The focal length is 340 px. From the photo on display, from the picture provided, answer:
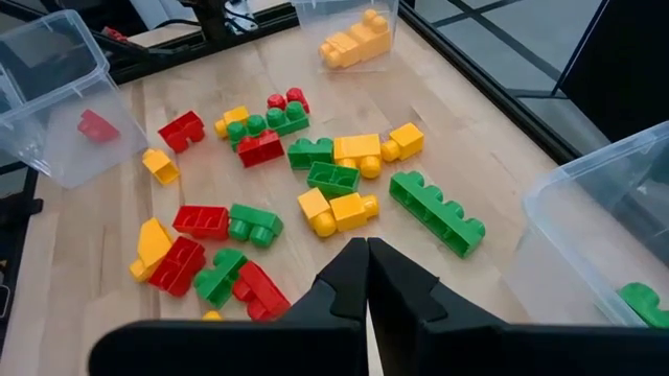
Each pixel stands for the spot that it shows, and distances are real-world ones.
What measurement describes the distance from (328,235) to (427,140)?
0.210 metres

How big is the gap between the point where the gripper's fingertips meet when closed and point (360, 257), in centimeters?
2.4

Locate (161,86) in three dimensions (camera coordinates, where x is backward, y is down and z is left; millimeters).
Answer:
(-664, -206, 345)

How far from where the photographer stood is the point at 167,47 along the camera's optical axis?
709 mm

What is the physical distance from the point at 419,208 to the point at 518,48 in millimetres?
1958

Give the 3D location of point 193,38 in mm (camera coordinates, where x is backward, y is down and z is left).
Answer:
(-715, -324, 303)

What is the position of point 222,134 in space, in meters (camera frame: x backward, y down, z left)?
(-0.539, -0.089, 0.182)

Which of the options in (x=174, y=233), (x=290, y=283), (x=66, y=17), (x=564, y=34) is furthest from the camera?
(x=564, y=34)

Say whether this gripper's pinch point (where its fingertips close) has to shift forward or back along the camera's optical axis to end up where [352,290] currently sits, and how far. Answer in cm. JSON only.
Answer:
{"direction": "back", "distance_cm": 4.2}

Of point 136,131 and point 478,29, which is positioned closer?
point 136,131

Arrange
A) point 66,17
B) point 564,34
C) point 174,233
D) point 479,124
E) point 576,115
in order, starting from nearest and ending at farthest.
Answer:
point 174,233 < point 479,124 < point 66,17 < point 576,115 < point 564,34

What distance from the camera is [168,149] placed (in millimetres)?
553

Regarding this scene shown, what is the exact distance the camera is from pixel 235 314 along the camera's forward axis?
0.381 meters

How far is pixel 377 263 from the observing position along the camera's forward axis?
0.279ft

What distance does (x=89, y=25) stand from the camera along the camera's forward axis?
2.434 m

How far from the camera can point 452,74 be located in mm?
576

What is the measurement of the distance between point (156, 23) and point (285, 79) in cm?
203.7

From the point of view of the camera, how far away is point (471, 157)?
1.543ft

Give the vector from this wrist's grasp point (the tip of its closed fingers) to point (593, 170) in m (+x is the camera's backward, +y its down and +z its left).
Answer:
(-0.162, -0.034, -0.198)

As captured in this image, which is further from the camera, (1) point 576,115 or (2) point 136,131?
(1) point 576,115

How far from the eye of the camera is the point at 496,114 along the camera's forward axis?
511 mm

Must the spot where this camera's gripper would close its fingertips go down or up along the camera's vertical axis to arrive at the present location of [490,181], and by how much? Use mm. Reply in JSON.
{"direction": "up", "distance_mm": 30}

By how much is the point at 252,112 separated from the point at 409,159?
283 mm

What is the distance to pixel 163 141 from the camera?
1.860ft

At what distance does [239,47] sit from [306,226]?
1.551 ft

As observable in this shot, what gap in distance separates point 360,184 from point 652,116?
1.392 m

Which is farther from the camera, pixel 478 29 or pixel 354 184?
pixel 478 29
